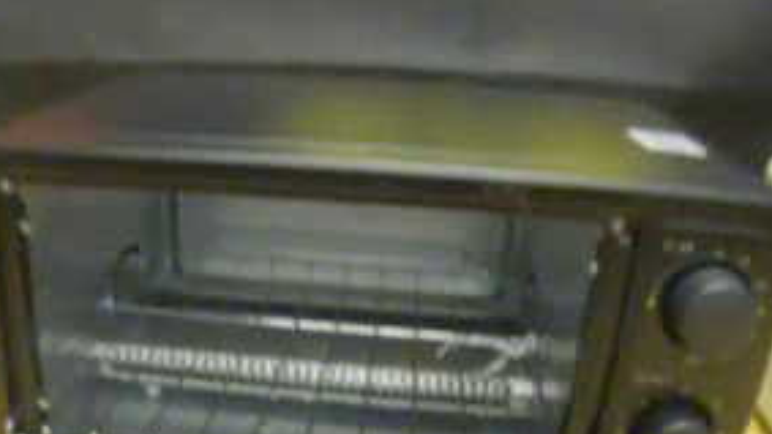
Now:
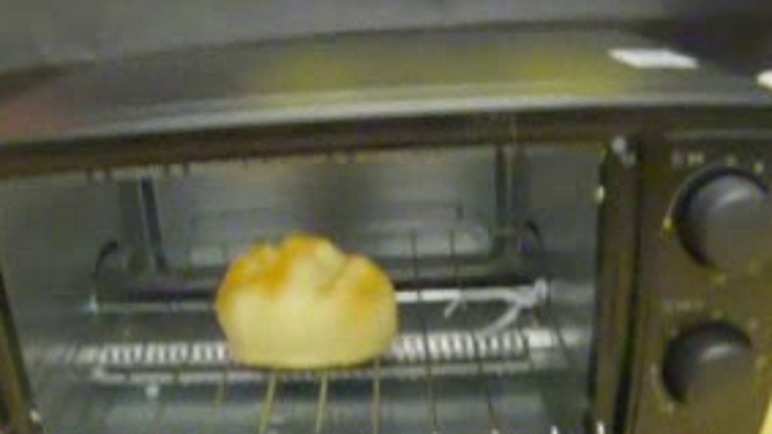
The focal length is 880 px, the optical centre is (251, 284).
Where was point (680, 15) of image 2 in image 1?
[707, 87]
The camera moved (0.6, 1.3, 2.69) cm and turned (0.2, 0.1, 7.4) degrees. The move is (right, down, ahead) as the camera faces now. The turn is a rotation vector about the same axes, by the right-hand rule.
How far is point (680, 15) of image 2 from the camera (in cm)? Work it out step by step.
Same point in image 1: (707, 87)
Lens distortion: too large to triangulate
Depth ~ 63.7 cm
